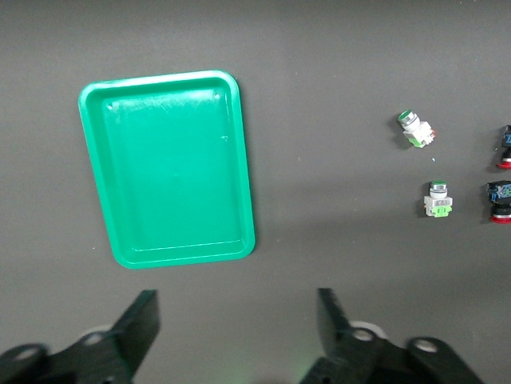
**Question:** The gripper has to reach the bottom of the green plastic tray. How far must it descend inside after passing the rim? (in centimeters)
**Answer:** 3.0

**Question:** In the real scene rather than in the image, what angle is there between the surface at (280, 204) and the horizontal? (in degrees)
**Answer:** 0

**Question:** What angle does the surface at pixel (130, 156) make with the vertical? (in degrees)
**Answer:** 89

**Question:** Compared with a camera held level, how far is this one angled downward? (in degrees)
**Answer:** 76

